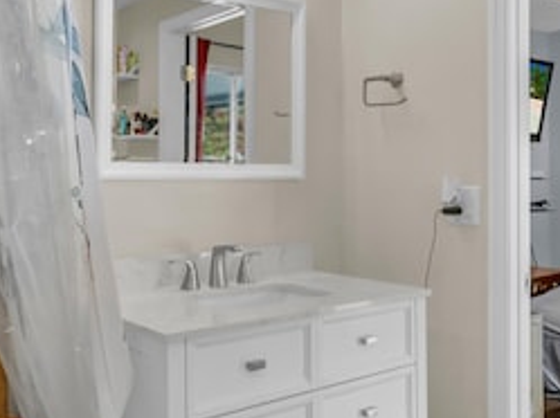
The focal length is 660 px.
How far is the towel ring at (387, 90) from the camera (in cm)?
236.1
